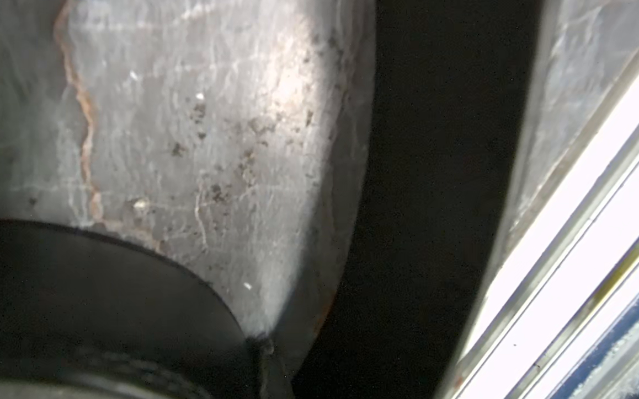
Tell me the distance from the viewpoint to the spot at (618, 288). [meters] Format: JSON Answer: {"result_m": 0.136}
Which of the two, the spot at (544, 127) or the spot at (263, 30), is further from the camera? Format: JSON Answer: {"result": "spot at (544, 127)"}
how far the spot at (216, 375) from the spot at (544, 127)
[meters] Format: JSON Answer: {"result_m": 0.088}
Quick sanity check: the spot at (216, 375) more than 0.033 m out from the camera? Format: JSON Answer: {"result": true}
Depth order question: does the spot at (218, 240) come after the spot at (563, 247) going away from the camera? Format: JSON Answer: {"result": false}
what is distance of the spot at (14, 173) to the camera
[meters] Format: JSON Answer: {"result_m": 0.056}
